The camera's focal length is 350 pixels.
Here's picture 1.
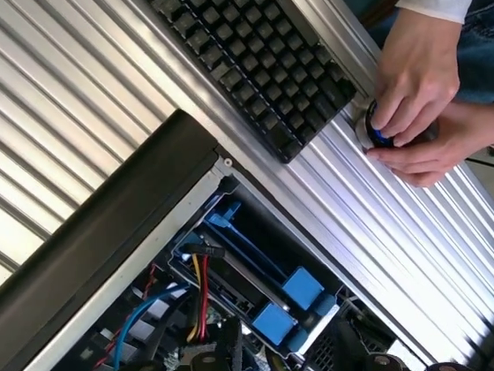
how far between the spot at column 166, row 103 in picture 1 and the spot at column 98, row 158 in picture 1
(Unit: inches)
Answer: 3.5 inches.
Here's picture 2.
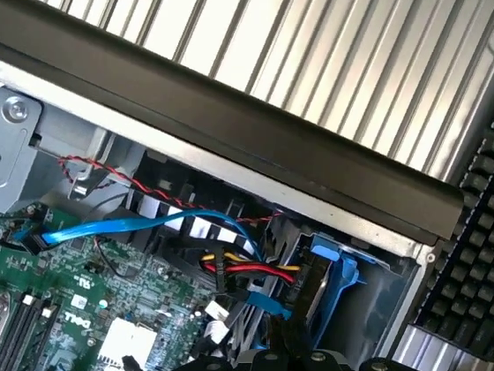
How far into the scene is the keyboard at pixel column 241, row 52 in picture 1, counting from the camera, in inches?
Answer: 13.9 inches.
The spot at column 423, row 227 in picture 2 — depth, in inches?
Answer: 7.3 inches.
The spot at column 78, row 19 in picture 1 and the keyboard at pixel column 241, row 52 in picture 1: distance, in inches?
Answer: 6.3 inches.
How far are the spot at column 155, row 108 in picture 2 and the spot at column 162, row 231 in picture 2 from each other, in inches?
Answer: 4.3 inches.
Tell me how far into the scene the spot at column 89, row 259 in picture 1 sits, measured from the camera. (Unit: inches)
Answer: 7.5 inches.
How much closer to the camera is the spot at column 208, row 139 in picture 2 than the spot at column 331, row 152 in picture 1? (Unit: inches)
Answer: 9.4 inches.
